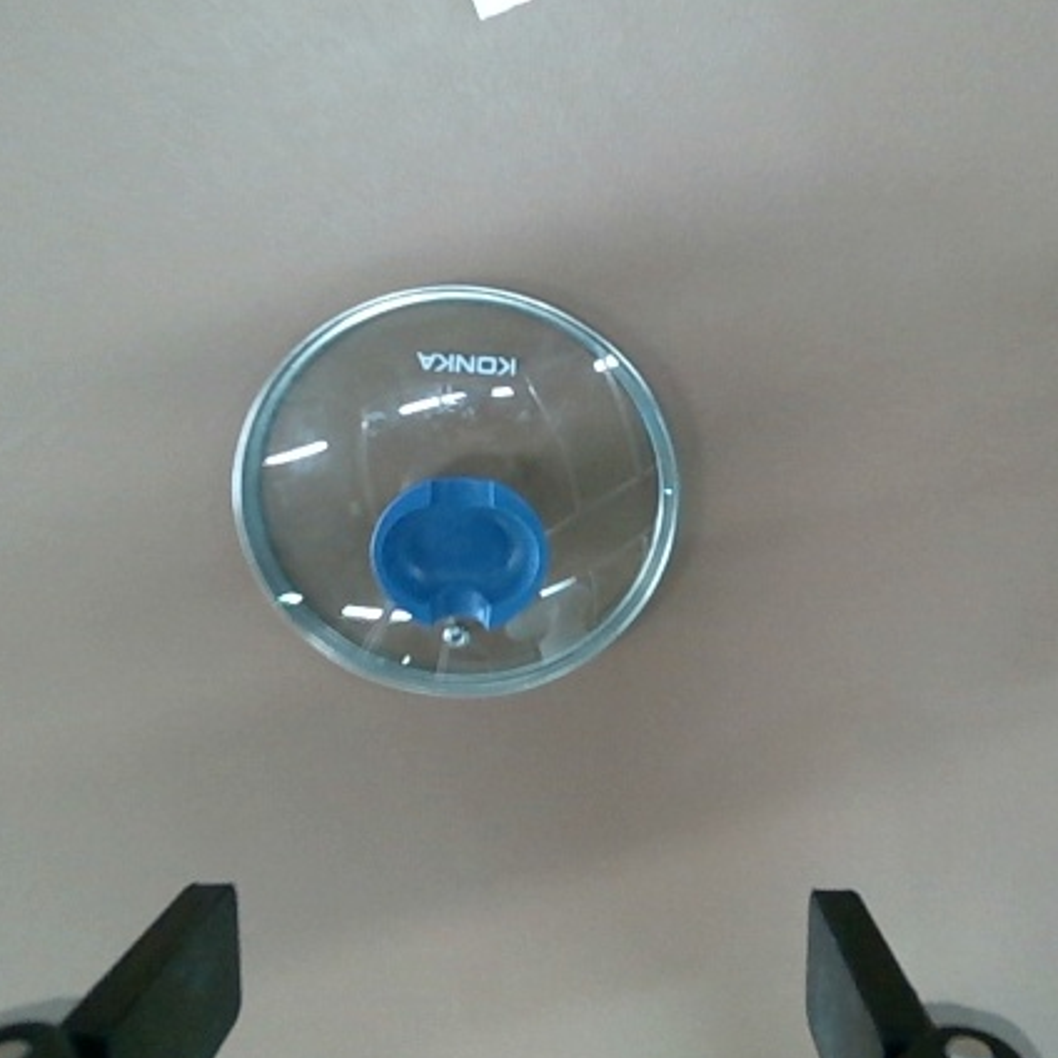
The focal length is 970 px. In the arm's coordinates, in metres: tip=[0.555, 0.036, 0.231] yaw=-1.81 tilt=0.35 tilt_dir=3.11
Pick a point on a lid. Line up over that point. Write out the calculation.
Lid: at (457, 492)
Going straight down, the gripper lands at: (516, 494)
Error right in the picture ≈ -0.019 m
Error up in the picture ≈ 0.003 m
Picture right, in the arm's axes = (cos(yaw), sin(yaw)) = (cos(-1.81), sin(-1.81)) = (-0.237, -0.972)
Picture up, in the arm's axes = (-sin(yaw), cos(yaw)) = (0.972, -0.237)
Move = error right × picture right + error up × picture up = -0.019 × (-0.237, -0.972) + 0.003 × (0.972, -0.237) = (0.007, 0.018) m
Goal = tip + move = (0.555, 0.036) + (0.007, 0.018) = (0.562, 0.054) m
Length of the move = √(0.007² + 0.018²) = 0.019 m
Lined up already (within 0.02 m)? 0.019 < 0.02, so yes
